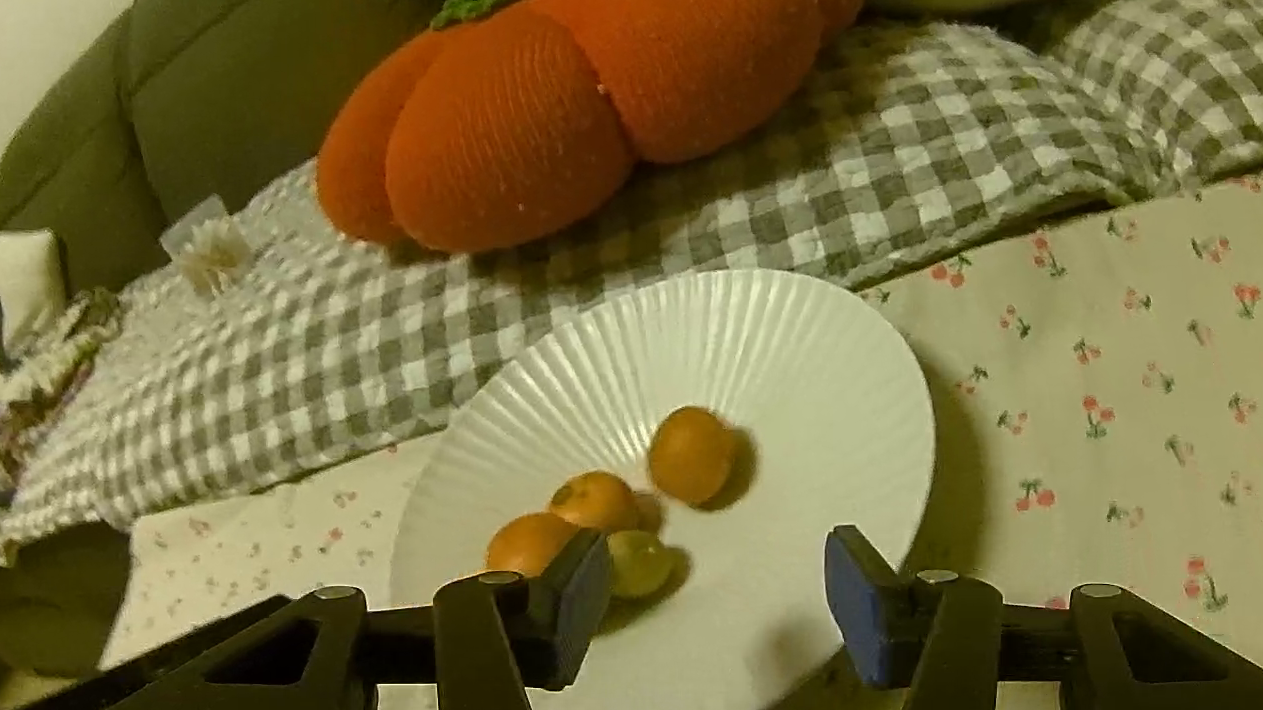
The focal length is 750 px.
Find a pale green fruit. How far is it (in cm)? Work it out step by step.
Position in the image: (639, 563)
Edges: (639, 531), (645, 596)
Size in pixels = sqrt((645 - 639)^2 + (596 - 531)^2) = 65 px
True size ≈ 2.3 cm
Depth = focal length * true size / size in pixels = 750 * 2.3 / 65 = 26.5 cm
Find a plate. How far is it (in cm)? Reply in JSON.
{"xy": [818, 333], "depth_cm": 28.4}
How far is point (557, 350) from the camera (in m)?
0.337
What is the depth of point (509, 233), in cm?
34.8
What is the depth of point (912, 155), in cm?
34.1
